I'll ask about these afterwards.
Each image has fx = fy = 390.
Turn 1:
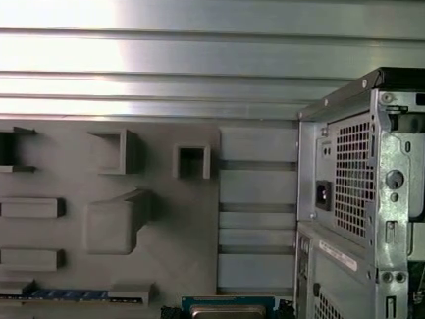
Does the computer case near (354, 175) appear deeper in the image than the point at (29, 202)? no
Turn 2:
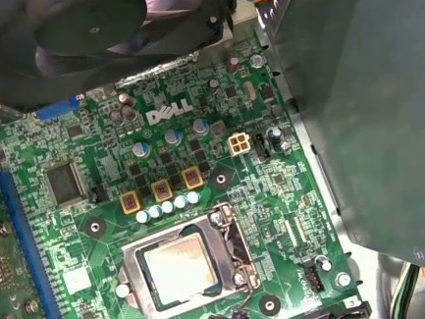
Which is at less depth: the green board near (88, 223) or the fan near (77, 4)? the fan
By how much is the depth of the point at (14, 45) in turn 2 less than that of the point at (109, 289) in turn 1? 22.3cm
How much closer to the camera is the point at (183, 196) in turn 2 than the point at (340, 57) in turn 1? 15.5cm
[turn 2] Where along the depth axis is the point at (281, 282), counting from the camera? 21.5cm
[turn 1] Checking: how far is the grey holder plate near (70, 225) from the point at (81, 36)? 17.7cm
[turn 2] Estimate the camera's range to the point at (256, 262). 21.6cm
